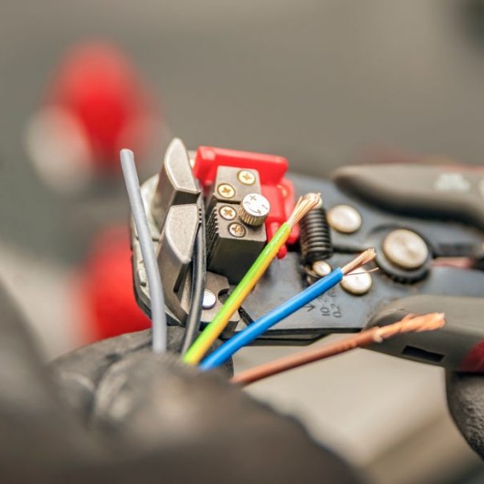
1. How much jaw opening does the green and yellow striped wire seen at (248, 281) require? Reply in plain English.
Roughly 0.4 cm.
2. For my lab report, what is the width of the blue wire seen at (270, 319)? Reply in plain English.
About 0.3 cm, judging by the image.
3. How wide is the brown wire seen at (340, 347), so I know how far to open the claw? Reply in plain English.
Close to 0.3 cm.
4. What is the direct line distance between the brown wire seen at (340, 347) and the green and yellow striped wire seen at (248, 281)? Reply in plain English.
They're about 3.1 cm apart.
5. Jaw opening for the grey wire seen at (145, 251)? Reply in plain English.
About 0.3 cm across.
